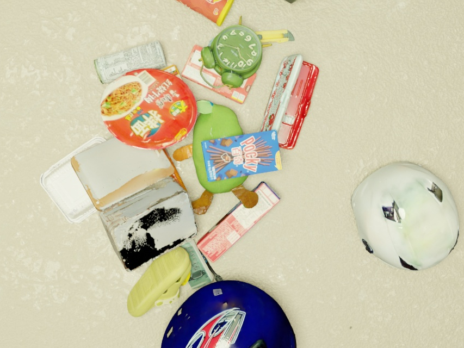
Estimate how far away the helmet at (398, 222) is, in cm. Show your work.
Opposite edges: (354, 216), (458, 216)
Actual span ≈ 23.0 cm
Span in pixels = 458 − 354 = 104 px
Focal length ≈ 500 px
Distance from the camera = focal length × actual span ÷ span in pixels = 500 × 23.0 ÷ 104 = 110.6 cm
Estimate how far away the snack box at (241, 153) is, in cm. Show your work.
Opposite edges: (204, 161), (279, 149)
Actual span ≈ 15.7 cm
Span in pixels = √((279 − 204)² + (161 − 149)²) = 76 px
Distance from the camera = focal length × actual span ÷ span in pixels = 500 × 15.7 ÷ 76 = 103.3 cm
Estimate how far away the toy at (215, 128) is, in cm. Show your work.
Opposite edges: (221, 105), (245, 207)
Actual span ≈ 22.8 cm
Span in pixels = √((245 − 221)² + (207 − 105)²) = 105 px
Distance from the camera = focal length × actual span ÷ span in pixels = 500 × 22.8 ÷ 105 = 108.6 cm
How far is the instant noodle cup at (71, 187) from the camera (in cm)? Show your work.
Opposite edges: (41, 185), (106, 140)
Actual span ≈ 17.2 cm
Span in pixels = √((106 − 41)² + (185 − 140)²) = 79 px
Distance from the camera = focal length × actual span ÷ span in pixels = 500 × 17.2 ÷ 79 = 108.9 cm
